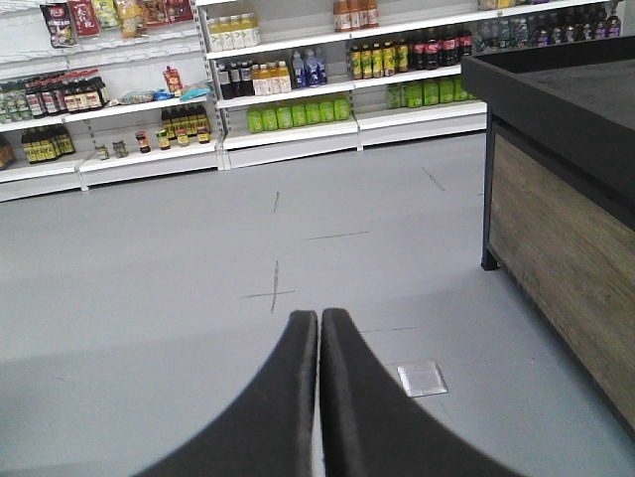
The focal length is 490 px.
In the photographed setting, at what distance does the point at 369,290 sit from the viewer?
5.785 ft

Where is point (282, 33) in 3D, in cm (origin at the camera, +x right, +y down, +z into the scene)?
(-22.3, -126.2, 328.5)

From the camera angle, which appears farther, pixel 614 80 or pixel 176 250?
pixel 176 250

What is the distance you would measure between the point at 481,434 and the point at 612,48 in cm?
122.7

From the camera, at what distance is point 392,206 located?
239.3cm

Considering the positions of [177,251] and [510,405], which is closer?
[510,405]

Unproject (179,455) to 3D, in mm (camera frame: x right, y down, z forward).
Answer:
(-21, 36, 76)

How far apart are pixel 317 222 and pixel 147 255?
81.7 centimetres

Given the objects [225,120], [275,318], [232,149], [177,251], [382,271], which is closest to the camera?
[275,318]

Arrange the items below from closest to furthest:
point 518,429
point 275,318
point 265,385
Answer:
point 265,385, point 518,429, point 275,318

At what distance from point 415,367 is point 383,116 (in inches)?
87.47

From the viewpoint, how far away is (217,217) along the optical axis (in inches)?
103.32

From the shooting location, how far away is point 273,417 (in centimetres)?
8.6

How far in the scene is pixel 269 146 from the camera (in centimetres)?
320.8

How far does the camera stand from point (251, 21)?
3002 mm

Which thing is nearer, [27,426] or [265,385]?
[265,385]

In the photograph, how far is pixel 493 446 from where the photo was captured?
3.768 ft

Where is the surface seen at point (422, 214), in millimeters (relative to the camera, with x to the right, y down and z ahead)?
(488, -41, 2260)

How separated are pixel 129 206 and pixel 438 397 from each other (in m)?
2.253

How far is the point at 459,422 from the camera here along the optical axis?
1220 mm

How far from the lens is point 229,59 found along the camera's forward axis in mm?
3225

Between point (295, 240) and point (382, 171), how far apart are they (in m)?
0.874

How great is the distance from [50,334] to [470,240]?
5.403ft
